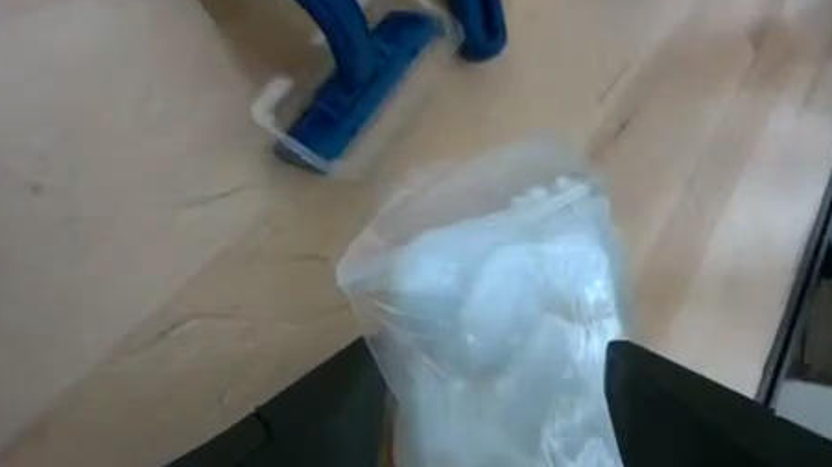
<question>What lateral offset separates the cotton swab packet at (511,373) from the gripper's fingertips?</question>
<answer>3 millimetres right</answer>
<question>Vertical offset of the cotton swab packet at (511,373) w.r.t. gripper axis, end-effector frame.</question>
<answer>4 millimetres down</answer>
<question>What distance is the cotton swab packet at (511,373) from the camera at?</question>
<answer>around 114 millimetres</answer>
